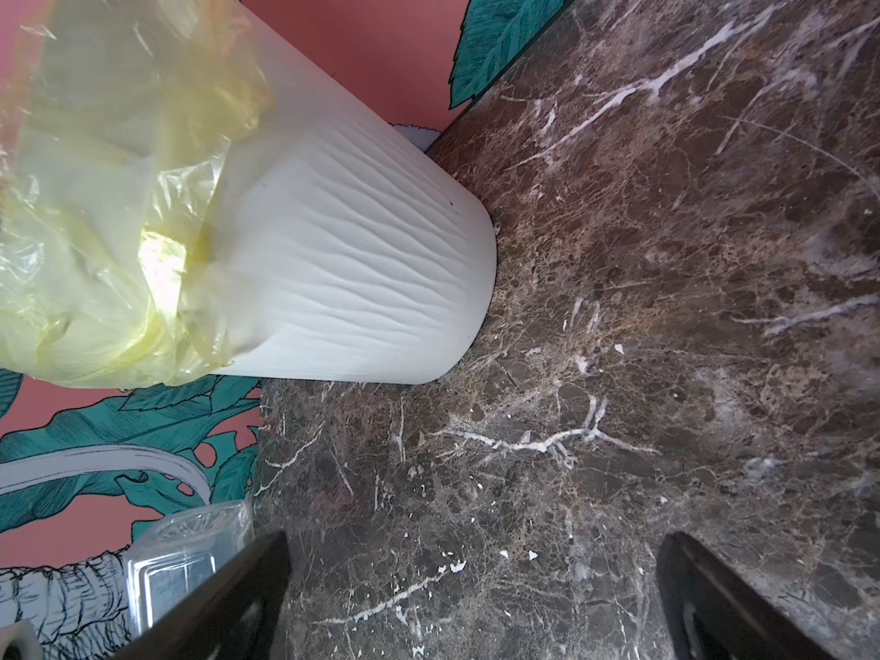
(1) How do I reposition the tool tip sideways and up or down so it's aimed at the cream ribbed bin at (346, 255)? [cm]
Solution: left: 8.0 cm / up: 2.3 cm
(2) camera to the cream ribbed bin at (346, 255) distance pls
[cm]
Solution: approx. 25.0 cm
